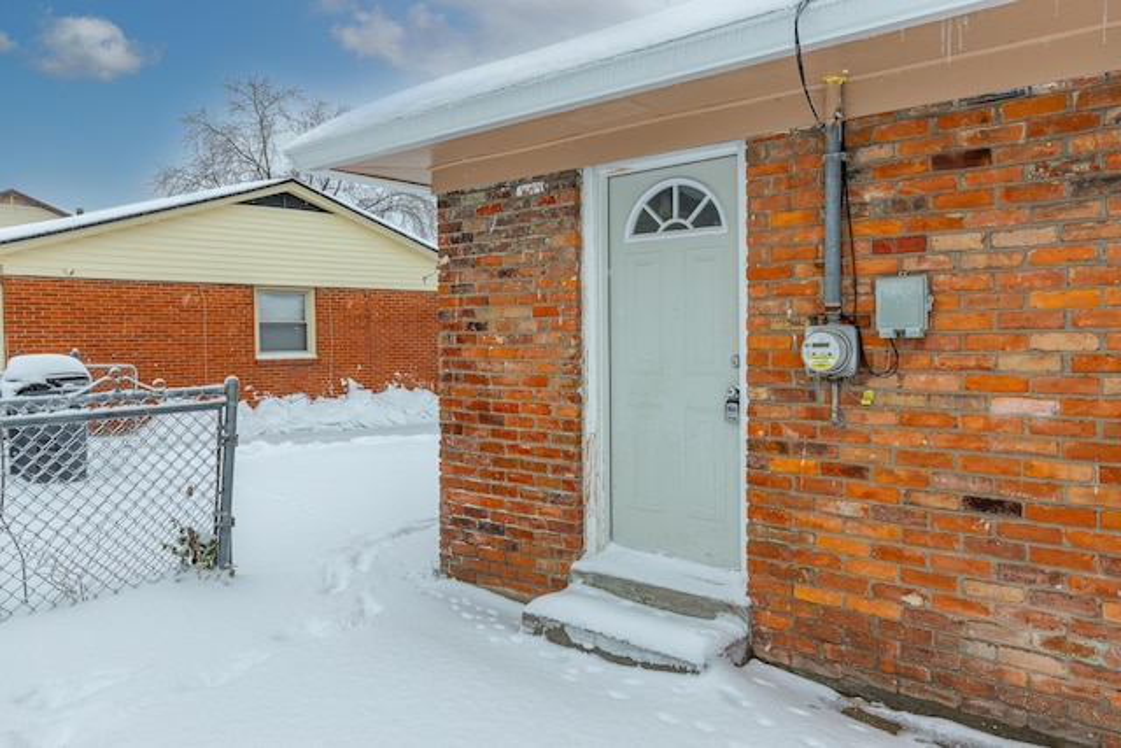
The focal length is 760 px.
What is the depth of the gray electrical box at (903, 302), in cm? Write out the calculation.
Endpoints: (903, 273), (903, 338)
Real span: about 24.1 cm
Apparent span = 338 - 273 = 65 px
Depth = focal length * real span / apparent span = 760 * 24.1 / 65 = 281.8 cm
